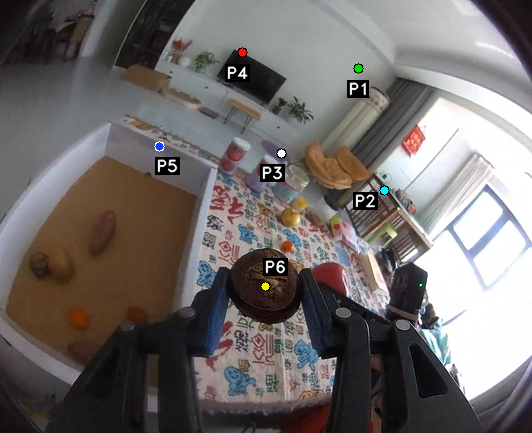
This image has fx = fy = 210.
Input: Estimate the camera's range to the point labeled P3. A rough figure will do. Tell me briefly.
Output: Close to 9 ft.
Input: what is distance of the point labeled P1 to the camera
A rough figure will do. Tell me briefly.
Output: Close to 7 ft.
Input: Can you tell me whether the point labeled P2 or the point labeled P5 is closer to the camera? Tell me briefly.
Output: It looks like the point labeled P5 is nearer.
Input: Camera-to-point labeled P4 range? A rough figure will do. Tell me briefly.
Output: Around 7 ft.
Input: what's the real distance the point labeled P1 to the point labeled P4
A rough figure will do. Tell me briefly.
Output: About 6 ft, straight-line.
